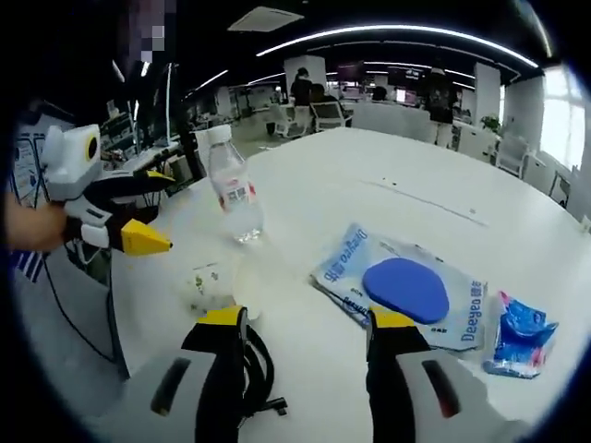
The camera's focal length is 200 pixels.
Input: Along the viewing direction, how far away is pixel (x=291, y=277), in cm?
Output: It's 24.0 cm away.
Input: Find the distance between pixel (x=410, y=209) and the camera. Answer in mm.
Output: Roughly 328 mm from the viewpoint.
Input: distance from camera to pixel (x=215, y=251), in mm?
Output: About 289 mm from the camera.
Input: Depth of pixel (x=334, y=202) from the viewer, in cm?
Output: Roughly 36.8 cm.
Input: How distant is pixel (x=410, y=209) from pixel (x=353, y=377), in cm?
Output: About 30.0 cm, straight-line.
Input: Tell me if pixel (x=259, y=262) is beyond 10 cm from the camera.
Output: yes
